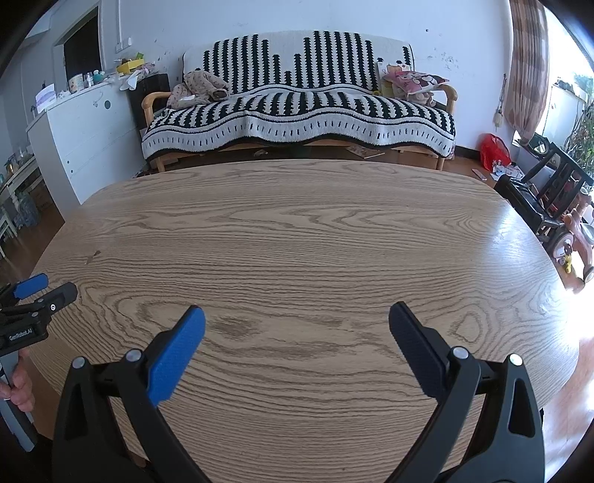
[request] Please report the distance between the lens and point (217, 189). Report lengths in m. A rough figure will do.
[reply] Approx. 0.41 m
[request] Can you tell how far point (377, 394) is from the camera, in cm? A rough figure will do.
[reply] Approx. 16 cm
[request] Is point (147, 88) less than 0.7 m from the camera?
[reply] No
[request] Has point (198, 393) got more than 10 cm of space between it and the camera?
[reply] Yes
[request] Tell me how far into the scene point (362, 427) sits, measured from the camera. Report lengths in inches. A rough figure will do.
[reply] Approx. 6 in
